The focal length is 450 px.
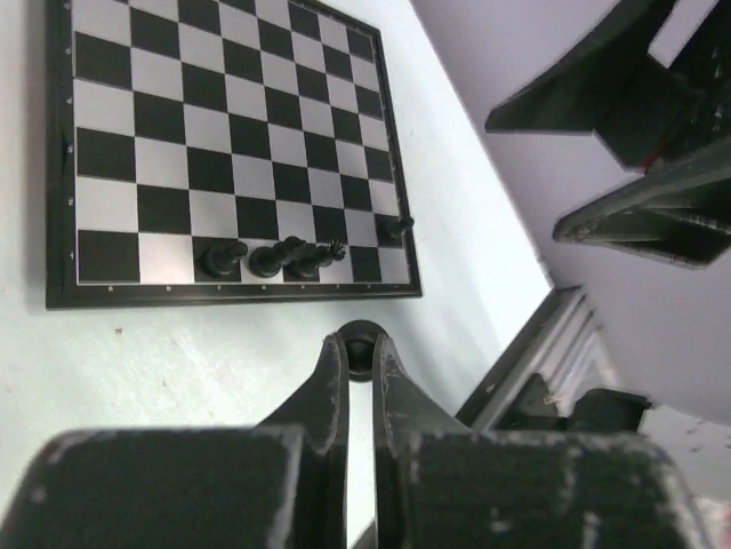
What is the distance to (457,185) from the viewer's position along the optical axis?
1.894 feet

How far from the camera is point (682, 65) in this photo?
8.95 inches

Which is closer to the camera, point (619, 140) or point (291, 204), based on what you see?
point (619, 140)

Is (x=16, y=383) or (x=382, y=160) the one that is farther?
(x=382, y=160)

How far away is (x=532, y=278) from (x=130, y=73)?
0.55m

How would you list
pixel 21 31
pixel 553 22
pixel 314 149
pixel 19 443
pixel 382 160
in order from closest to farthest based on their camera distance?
pixel 19 443 < pixel 21 31 < pixel 314 149 < pixel 382 160 < pixel 553 22

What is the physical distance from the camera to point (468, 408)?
1.644 ft

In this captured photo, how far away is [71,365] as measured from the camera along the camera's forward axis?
0.28m

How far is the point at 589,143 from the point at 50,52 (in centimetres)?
60.6

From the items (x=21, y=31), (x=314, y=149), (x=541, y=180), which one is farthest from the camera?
(x=541, y=180)

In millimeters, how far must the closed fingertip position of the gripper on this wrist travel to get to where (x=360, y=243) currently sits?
279

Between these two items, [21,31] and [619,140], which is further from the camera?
[21,31]

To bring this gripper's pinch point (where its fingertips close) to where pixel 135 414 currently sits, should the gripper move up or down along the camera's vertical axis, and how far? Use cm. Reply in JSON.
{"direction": "down", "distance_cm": 7.3}

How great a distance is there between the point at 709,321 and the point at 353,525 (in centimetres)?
72.4

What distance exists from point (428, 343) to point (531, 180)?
0.35 meters

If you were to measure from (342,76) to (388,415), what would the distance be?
44.6cm

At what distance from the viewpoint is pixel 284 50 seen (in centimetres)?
41.8

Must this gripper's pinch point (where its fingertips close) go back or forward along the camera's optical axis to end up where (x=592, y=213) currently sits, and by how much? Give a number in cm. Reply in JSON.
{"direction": "forward", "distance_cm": 4.2}

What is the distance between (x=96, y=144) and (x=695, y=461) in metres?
0.52

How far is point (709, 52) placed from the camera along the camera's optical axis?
0.724 ft

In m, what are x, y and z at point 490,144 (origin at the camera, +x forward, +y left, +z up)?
(0.684, -0.186, 0.204)

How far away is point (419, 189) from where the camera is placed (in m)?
0.53

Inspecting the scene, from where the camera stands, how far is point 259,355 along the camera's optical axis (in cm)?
35.8

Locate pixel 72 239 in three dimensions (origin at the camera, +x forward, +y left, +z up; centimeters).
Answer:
(27.6, 18.5, 2.4)

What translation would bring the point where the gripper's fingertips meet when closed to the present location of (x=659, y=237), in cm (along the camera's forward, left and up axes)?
(6.2, -14.0, 3.7)

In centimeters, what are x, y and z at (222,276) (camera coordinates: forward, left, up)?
(33.2, 11.0, 0.1)

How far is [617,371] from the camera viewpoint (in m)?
0.74
